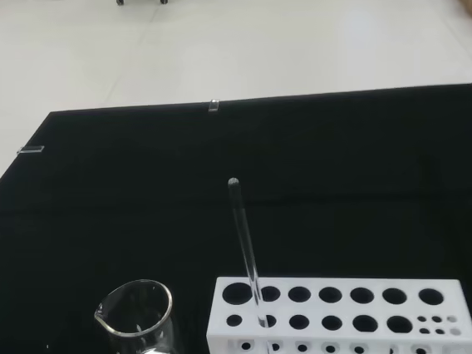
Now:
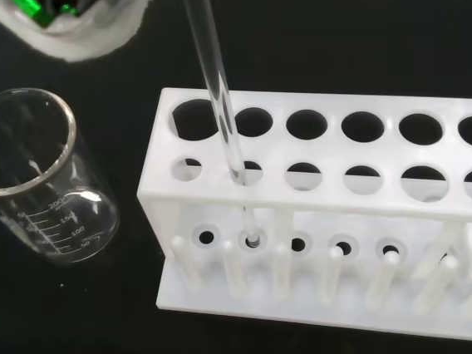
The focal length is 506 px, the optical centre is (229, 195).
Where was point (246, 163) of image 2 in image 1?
[267, 316]
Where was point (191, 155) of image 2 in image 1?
[236, 313]
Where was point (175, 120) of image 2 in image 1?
[225, 294]
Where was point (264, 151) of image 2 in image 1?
[277, 309]
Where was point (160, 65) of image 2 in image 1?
[208, 266]
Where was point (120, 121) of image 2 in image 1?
[183, 302]
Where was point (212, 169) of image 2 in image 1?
[248, 320]
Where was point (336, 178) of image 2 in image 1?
[317, 321]
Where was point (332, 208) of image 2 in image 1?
[316, 338]
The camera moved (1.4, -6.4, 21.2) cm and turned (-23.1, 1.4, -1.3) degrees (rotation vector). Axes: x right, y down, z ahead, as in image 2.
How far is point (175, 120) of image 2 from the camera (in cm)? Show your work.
Match in image 1: (225, 294)
Lens distortion: small
Corrected for the turn = (225, 294) rotated by (23.1, -1.4, 1.3) degrees = (213, 87)
Disparity in x = 213 - 175 = 38 px
Pixels from centre = 213 - 229 = -16 px
Depth = (focal length * move right - pixels from centre * move ahead) / disparity = (506 * 1.4 - (-16) * 21.2) / 38 = (708.4 - (-339.2)) / 38 = 1047.6 / 38 = 27.6 cm
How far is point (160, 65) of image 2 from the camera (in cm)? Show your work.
Match in image 1: (208, 266)
Lens distortion: small
Corrected for the turn = (208, 266) rotated by (23.1, -1.4, 1.3) degrees = (195, 58)
Disparity in x = 195 - 160 = 35 px
Pixels from centre = 195 - 229 = -34 px
Depth = (focal length * move right - pixels from centre * move ahead) / disparity = (506 * 1.4 - (-34) * 21.2) / 35 = (708.4 - (-720.8)) / 35 = 1429.2 / 35 = 40.8 cm
